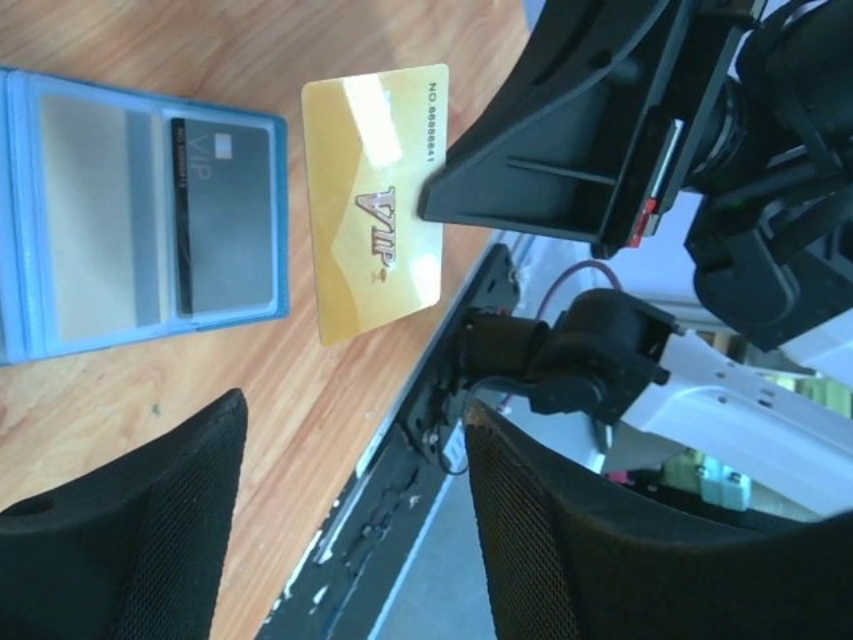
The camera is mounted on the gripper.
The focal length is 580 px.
the dark grey credit card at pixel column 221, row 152 depth (centimeters) = 26.4
the card holder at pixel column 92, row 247 sideways correction (centimeters; count right as positive) = -9.8
L/R of the dark grey credit card w.r.t. gripper = left
fingertips to the card holder along approach axis (centimeters) = 7.5
